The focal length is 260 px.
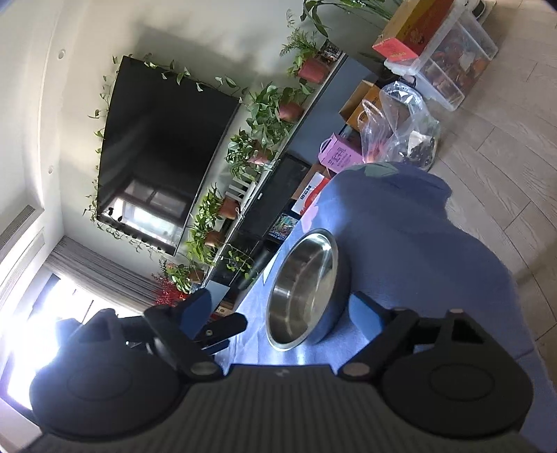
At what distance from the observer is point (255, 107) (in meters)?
1.180

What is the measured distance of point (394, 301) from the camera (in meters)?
0.137

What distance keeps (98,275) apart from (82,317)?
0.489 metres

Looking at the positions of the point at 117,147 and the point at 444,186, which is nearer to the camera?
the point at 444,186

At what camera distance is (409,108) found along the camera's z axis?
0.747 meters

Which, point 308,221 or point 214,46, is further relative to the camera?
point 214,46

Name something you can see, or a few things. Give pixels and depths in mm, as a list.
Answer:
- bowl (303, 293): 245 mm

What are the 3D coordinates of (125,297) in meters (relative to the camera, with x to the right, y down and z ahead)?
(-1.565, 0.668, 2.213)

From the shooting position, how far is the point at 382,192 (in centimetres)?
26.6

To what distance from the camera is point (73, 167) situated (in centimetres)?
160.4

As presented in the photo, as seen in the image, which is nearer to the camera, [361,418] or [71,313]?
[361,418]

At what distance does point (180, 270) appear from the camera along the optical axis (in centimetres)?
207.9

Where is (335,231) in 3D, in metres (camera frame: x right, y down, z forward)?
(0.051, 0.001, 0.236)

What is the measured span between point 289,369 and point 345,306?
13.5cm

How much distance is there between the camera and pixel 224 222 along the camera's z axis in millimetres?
1818

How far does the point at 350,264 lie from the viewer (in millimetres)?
194

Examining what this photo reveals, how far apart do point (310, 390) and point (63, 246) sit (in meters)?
3.146

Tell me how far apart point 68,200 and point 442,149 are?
9.223 ft
